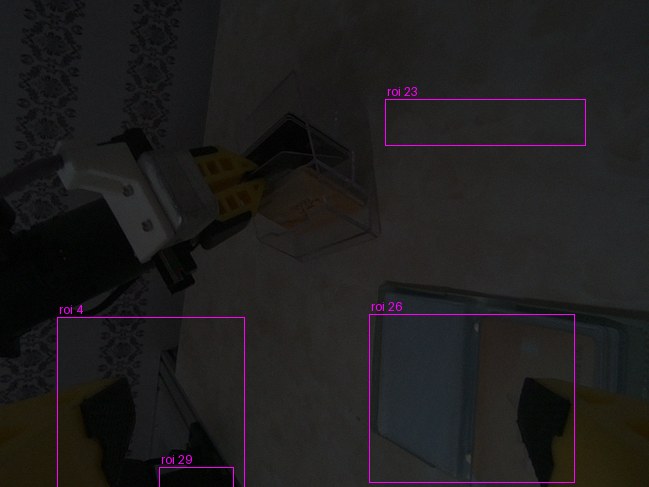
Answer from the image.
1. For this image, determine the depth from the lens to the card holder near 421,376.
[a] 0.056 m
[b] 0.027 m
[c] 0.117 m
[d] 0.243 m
d
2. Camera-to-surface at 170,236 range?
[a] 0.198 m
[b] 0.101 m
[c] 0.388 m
a
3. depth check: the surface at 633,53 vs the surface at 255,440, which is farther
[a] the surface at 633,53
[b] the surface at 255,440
b
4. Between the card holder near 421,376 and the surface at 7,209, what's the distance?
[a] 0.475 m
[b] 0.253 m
b
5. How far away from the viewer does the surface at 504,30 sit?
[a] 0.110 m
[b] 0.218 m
b
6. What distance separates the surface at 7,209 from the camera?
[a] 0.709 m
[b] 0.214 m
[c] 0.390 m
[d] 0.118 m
b
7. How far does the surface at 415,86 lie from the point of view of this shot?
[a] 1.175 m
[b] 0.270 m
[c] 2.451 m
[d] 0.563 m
b
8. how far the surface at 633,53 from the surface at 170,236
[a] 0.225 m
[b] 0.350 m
a
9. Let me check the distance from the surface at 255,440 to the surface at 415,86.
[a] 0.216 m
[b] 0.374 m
b
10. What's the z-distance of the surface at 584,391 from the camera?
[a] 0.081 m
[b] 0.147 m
a
